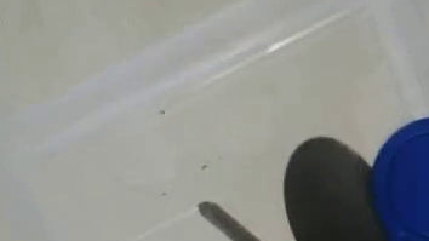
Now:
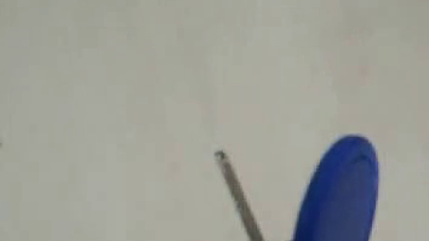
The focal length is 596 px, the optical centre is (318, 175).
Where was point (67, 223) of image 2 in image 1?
out of view
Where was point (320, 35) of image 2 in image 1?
out of view
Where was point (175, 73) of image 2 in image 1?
out of view
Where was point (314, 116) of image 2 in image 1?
out of view
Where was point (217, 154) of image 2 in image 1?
out of view
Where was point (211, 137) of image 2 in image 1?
out of view
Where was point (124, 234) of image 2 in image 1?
out of view
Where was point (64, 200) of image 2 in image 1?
out of view
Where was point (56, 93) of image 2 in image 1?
out of view
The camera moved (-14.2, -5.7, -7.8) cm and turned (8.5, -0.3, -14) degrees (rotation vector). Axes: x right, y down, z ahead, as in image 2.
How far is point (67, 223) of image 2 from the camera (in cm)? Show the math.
In image 1: out of view, so can't triangulate
Depth ≈ 32.2 cm
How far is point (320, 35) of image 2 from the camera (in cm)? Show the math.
In image 1: out of view, so can't triangulate
Depth ≈ 34.5 cm
